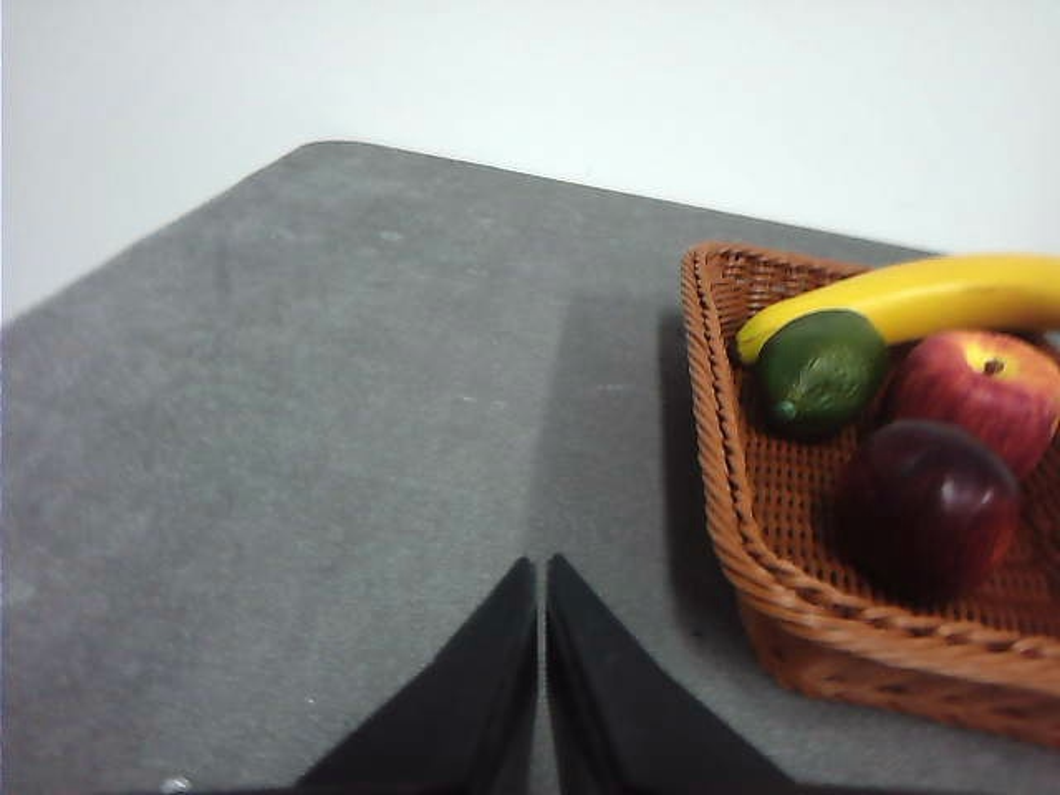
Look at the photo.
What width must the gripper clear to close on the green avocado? ~61 mm
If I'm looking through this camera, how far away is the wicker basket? ~202 mm
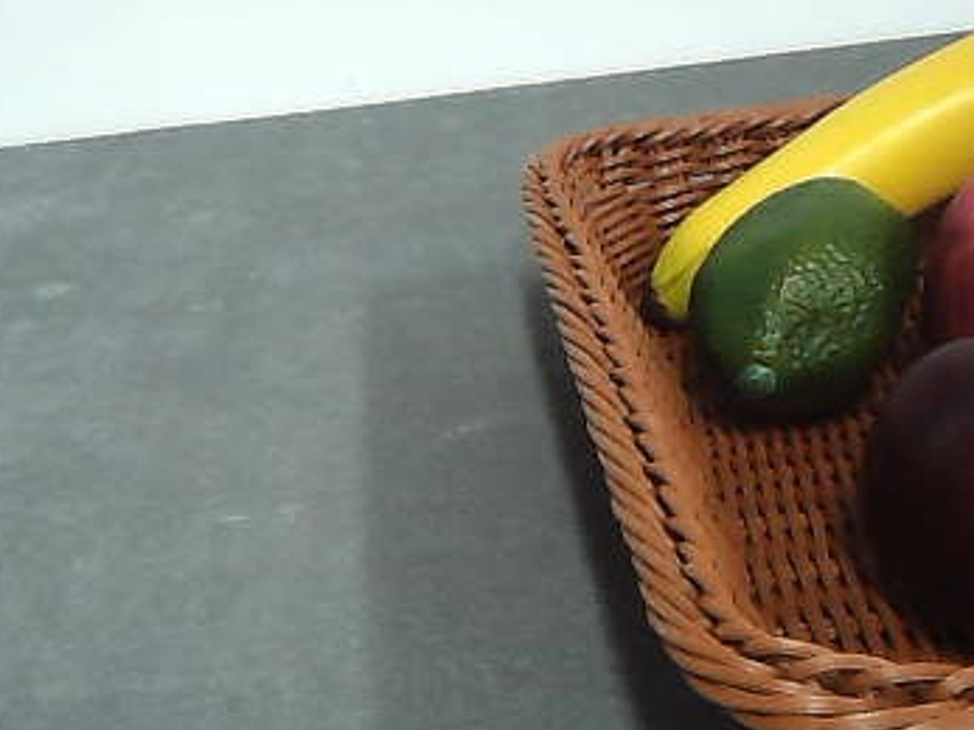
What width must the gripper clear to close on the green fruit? ~55 mm
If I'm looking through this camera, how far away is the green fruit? ~335 mm
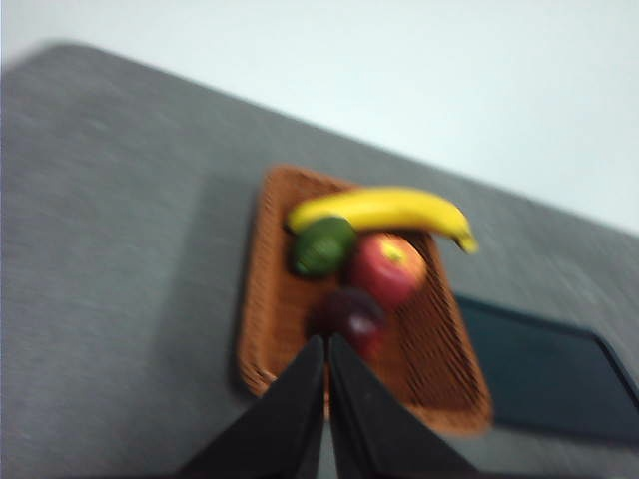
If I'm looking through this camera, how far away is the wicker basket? ~400 mm
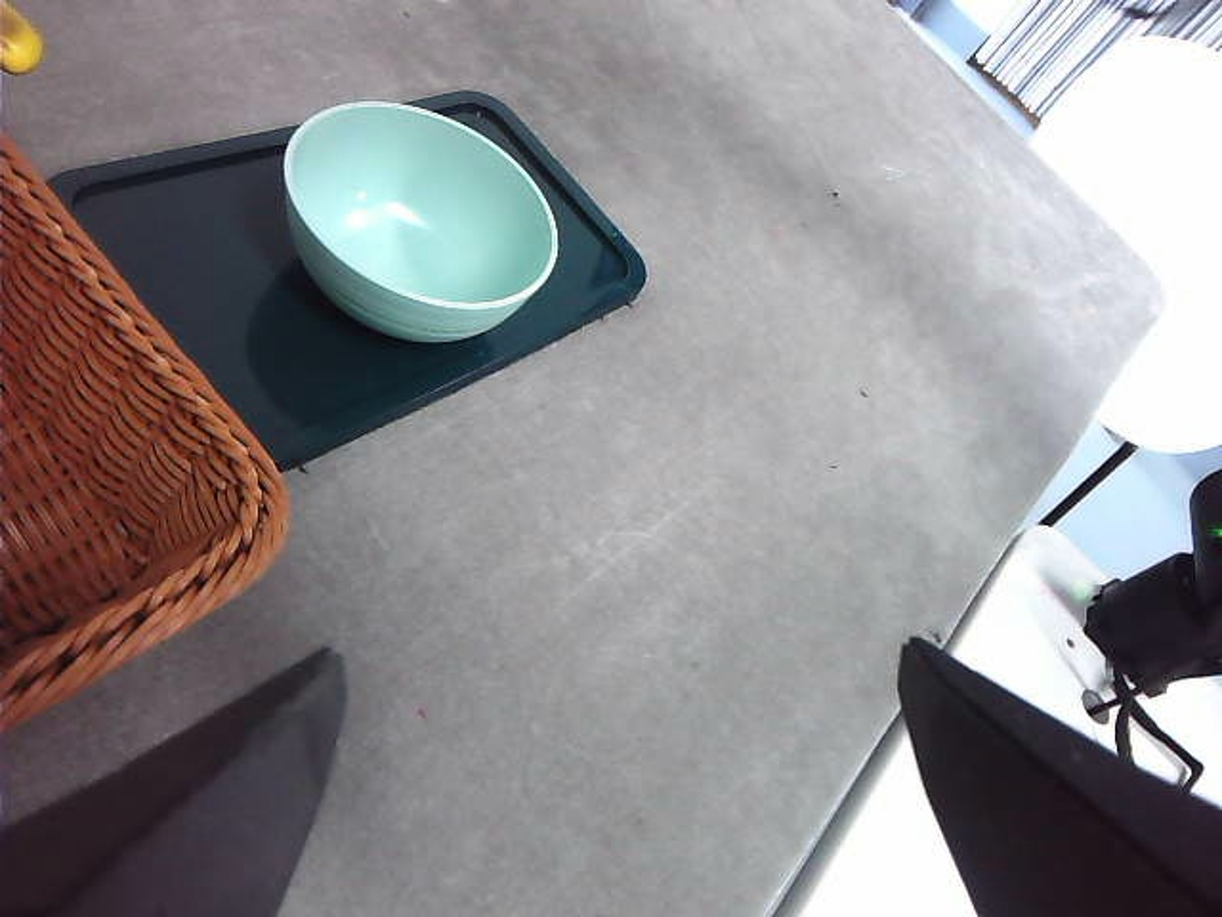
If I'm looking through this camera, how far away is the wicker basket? ~298 mm
